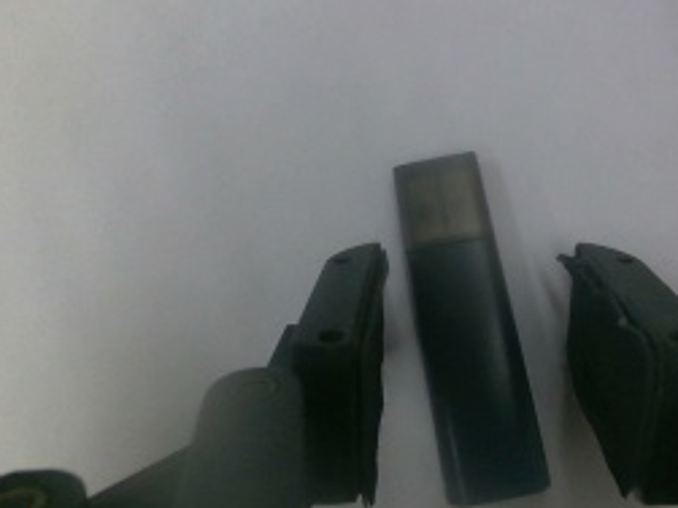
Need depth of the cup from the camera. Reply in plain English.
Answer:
I can't spot any cup.
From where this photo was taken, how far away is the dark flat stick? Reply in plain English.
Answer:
The estimated depth of the dark flat stick from the camera is 0.101 m.
